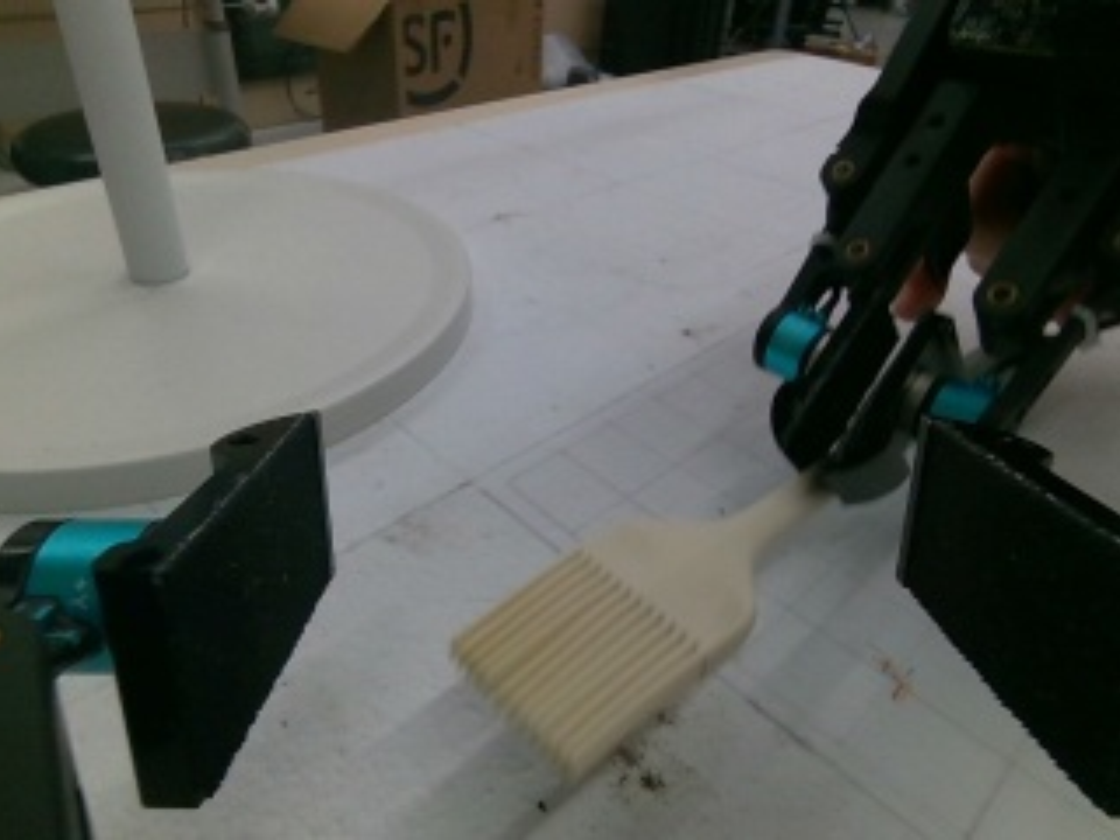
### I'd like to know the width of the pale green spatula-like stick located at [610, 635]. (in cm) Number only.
2.8

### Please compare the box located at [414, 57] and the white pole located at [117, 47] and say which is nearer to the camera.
white pole

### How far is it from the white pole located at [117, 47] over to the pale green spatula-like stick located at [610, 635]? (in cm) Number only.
21.4

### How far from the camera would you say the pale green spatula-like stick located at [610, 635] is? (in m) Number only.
0.126

